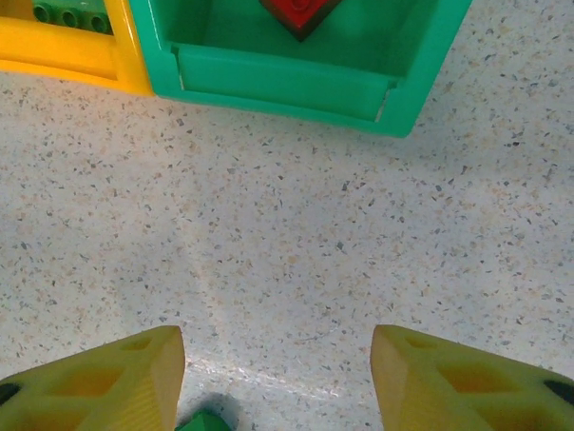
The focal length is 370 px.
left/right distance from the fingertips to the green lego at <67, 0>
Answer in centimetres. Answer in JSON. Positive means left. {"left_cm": 10.3}
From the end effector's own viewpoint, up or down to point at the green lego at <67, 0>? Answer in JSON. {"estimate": "up"}
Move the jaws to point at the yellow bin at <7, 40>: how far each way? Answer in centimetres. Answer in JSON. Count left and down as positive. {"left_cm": 12.8, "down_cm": -6.5}
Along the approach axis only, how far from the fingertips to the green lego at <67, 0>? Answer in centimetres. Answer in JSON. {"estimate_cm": 14.1}
